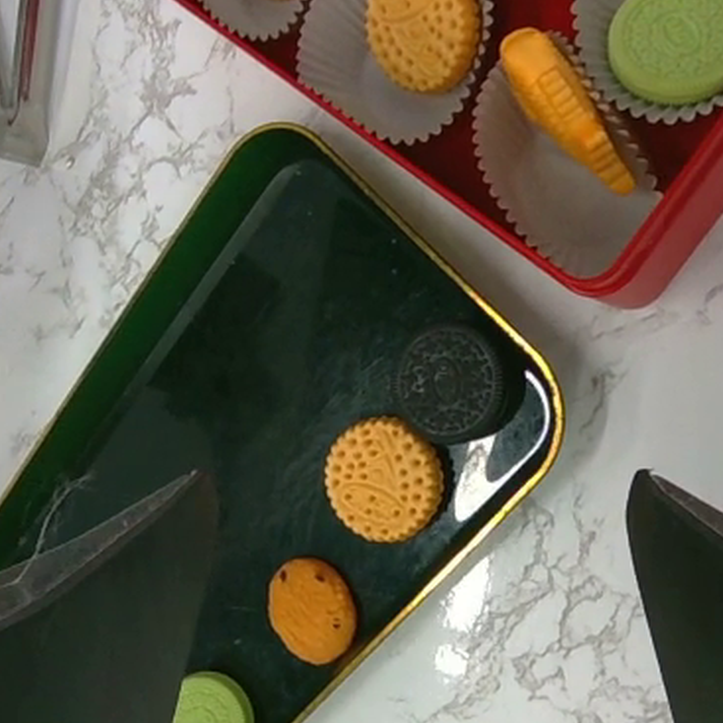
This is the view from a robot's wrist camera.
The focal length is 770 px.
When the red box near (704,160) and the tray near (266,328) are compared, the object closer to the robot's fingertips is the red box.
Vertical direction in the photo, the red box near (704,160) to the orange cookie near (310,601): down.
For the red box near (704,160) to get to the orange cookie near (310,601), it must be dragged across the image to the left.
Pushing the orange cookie near (310,601) to the red box near (704,160) moves it, in depth from the camera, closer
